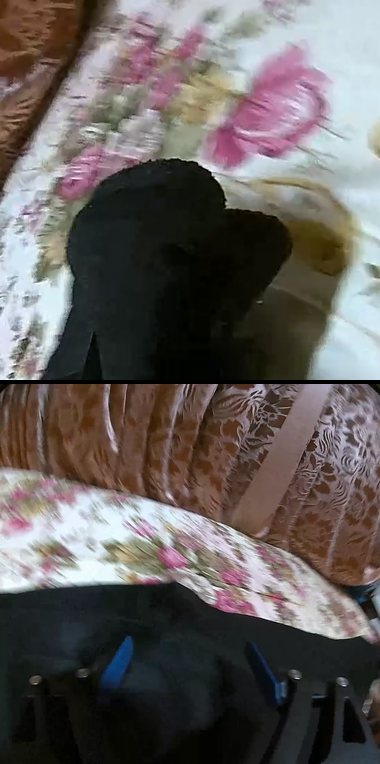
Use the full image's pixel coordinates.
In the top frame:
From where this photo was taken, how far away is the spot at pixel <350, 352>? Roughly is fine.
Roughly 11 cm
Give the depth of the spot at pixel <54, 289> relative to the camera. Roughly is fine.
Roughly 30 cm
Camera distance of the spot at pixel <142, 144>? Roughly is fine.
Roughly 29 cm
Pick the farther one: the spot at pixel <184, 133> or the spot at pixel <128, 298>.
The spot at pixel <184, 133>
